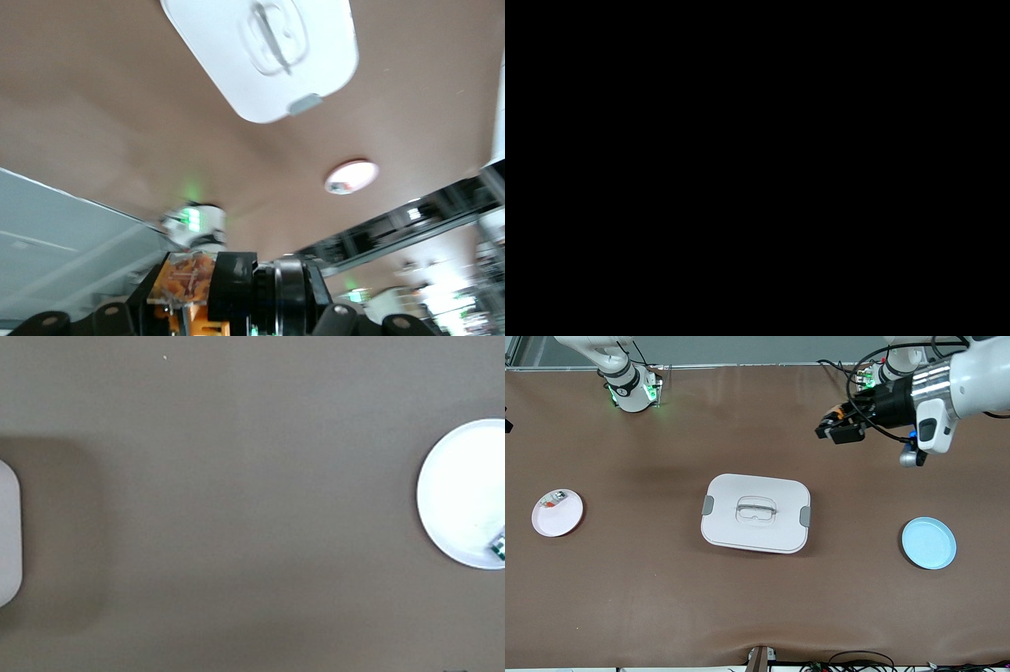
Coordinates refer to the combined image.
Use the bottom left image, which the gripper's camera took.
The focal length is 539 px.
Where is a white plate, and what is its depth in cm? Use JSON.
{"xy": [492, 494], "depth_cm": 67.0}
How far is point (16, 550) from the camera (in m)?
0.666
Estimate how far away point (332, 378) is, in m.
0.675
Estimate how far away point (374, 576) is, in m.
0.683
